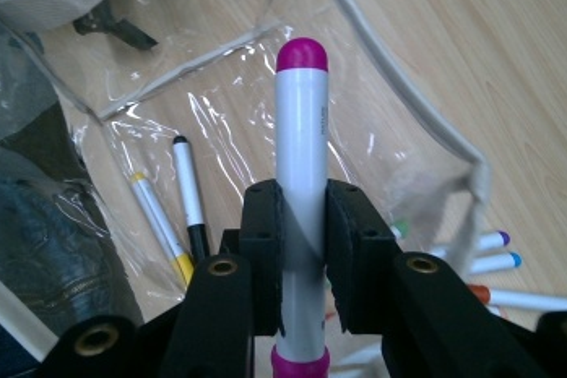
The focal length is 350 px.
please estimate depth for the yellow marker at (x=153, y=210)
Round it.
Approximately 0.32 m.
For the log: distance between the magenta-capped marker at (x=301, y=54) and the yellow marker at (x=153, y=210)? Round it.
Approximately 0.26 m.
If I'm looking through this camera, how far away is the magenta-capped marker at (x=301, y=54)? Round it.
Approximately 0.10 m.
